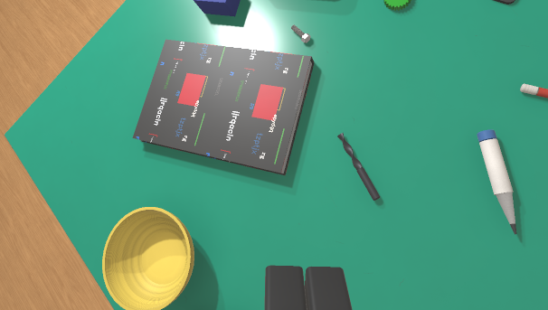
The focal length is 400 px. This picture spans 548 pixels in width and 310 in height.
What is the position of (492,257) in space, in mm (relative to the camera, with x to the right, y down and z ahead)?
(185, 86, 353)

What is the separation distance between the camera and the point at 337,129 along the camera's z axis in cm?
41.4

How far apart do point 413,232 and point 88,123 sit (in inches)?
16.12

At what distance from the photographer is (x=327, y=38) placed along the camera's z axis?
43.8 centimetres

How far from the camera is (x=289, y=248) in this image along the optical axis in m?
0.40

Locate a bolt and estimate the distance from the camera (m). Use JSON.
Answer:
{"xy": [303, 35], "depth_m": 0.437}

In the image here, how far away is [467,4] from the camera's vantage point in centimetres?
40.2

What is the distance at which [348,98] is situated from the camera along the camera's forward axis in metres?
0.42

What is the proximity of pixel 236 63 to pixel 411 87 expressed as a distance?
188 millimetres

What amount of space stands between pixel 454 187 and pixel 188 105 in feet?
0.94

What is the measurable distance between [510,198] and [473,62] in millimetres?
133

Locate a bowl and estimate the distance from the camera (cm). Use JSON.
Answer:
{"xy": [147, 260], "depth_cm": 44.1}

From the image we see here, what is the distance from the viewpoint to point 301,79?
1.374ft

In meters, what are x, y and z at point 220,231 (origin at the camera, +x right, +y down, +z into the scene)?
(-0.058, 0.081, 0.428)

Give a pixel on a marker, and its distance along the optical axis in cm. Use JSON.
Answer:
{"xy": [497, 173], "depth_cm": 35.1}

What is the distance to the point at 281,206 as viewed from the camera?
0.41m

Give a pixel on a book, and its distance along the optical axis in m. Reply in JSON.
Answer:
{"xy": [226, 103], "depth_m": 0.439}

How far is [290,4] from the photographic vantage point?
461 millimetres
